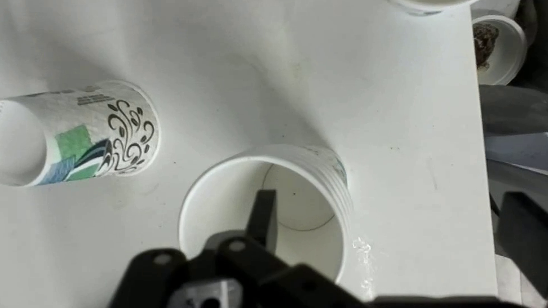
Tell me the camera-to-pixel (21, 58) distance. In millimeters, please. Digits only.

413

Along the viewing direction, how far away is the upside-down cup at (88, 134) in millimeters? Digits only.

312

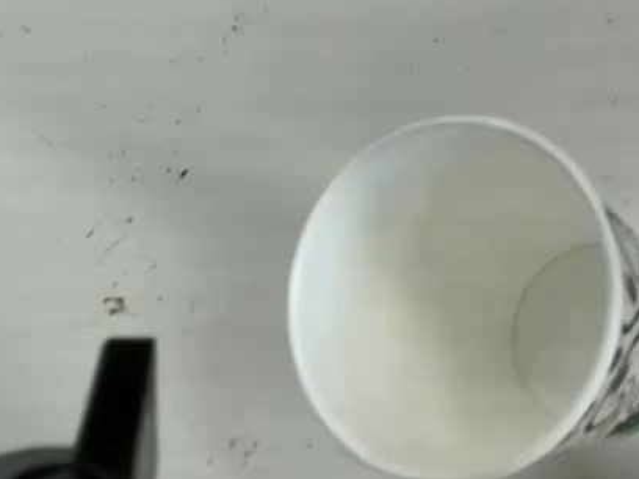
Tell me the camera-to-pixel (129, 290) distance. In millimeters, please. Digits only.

482

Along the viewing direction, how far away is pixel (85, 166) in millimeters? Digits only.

507

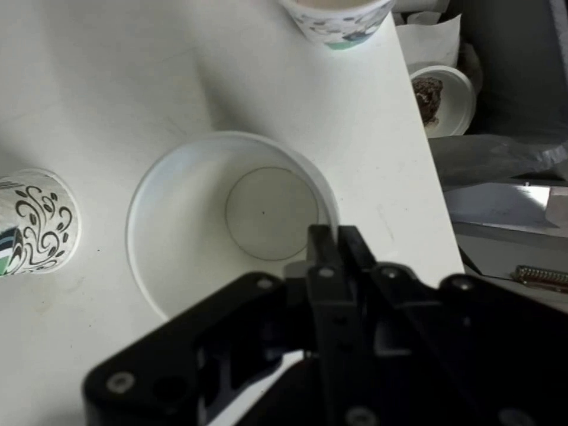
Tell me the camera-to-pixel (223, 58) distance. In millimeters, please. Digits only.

320

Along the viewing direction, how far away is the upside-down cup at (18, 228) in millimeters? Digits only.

286

